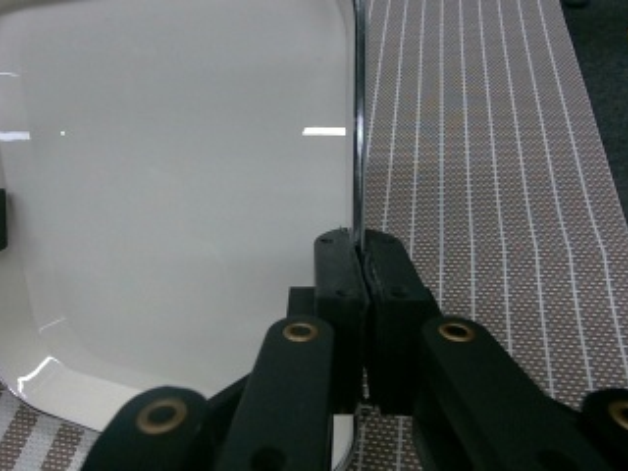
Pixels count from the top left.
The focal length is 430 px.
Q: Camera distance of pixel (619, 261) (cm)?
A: 17.3 centimeters
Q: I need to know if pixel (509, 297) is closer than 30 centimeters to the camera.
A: yes
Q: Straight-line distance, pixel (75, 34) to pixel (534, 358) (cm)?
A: 20.3 centimeters
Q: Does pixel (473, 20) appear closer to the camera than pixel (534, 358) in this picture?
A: no
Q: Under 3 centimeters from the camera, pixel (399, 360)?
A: no
